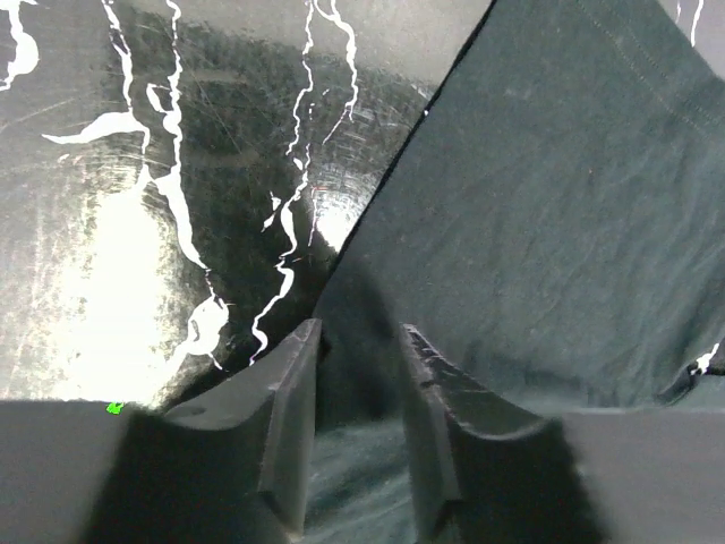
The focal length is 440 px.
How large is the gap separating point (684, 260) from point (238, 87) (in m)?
0.21

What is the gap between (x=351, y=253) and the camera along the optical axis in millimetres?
149

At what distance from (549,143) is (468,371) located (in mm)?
94

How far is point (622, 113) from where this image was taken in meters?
0.17

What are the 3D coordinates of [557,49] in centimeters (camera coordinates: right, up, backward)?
(6.6, 7.7, -14.9)

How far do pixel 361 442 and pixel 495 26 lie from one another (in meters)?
0.15

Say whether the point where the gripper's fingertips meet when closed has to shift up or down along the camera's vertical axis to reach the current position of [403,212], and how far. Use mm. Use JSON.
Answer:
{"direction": "up", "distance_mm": 41}

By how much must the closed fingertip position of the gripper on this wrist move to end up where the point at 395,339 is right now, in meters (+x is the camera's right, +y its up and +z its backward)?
(0.014, -0.004, -0.015)

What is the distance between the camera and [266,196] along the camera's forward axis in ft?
0.44

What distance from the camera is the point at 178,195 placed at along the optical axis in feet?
0.42

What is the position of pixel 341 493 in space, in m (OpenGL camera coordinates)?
(-0.009, -0.088, -0.177)

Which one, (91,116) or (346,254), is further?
(346,254)

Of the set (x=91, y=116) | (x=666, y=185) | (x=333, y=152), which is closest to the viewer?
(x=91, y=116)

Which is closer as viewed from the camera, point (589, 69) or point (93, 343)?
point (93, 343)

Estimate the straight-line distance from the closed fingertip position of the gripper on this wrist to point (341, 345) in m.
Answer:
0.01

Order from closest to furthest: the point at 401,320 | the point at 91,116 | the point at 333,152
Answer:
1. the point at 91,116
2. the point at 333,152
3. the point at 401,320

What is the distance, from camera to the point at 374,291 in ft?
0.51

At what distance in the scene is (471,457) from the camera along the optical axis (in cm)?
5.8

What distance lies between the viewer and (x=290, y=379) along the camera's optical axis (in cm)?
9.9

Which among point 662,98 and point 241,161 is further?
point 662,98

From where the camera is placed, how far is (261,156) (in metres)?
0.13

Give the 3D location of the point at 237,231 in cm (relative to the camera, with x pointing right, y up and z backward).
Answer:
(-3.9, 1.4, -13.6)

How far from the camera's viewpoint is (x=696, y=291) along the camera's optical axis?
0.21 metres

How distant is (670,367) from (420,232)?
0.17 metres

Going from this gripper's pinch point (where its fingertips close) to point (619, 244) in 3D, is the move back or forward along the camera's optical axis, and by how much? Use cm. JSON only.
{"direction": "forward", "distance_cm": 3.7}

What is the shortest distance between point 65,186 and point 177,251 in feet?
0.11
